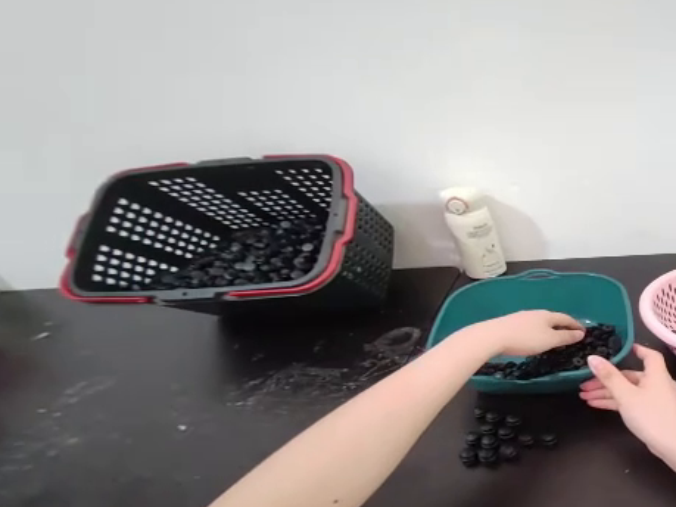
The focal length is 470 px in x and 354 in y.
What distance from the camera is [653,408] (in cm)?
29.7

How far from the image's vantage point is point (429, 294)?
772mm

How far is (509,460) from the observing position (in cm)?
39.2

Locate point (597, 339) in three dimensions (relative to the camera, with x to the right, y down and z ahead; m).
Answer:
(0.254, 0.114, 0.448)

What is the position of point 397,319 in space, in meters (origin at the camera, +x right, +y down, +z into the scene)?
(0.070, 0.123, 0.722)

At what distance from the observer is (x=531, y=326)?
38.1 cm

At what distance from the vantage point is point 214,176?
32.85 inches

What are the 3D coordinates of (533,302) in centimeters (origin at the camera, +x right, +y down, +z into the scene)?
(20.7, 6.8, 52.7)

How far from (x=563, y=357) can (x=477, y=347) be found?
15.4 cm

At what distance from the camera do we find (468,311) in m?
0.527

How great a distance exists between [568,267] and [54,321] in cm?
88.4

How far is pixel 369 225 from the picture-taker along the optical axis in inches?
29.01

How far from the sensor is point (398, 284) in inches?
31.71

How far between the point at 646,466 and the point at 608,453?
3.9 cm

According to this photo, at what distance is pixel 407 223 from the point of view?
815mm
